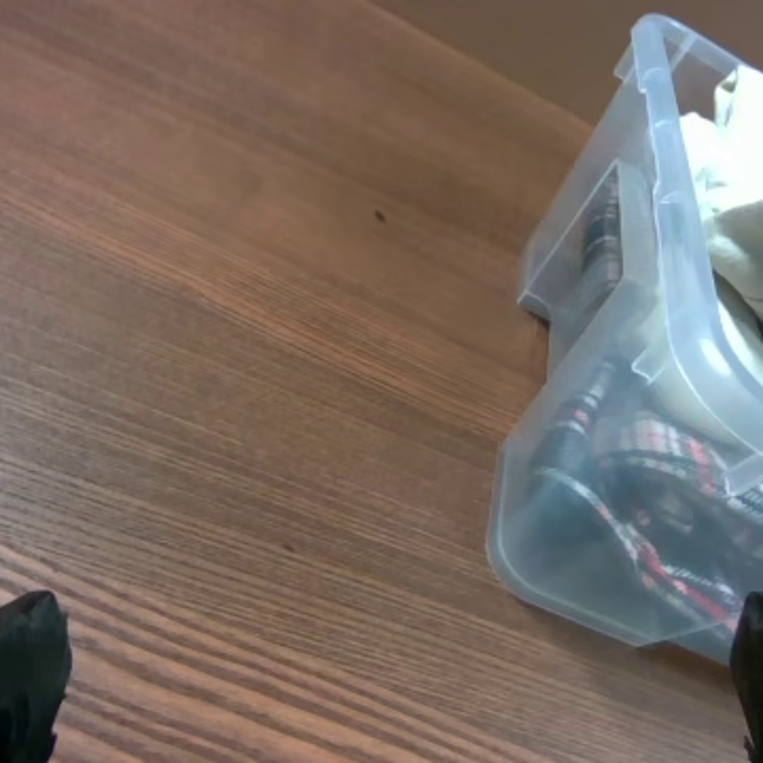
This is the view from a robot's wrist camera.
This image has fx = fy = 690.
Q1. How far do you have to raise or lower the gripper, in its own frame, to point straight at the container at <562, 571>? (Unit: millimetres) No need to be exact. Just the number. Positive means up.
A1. -101

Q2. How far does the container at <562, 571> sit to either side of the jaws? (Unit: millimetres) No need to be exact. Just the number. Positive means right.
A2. 58

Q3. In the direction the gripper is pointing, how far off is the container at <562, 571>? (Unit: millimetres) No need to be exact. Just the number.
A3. 126

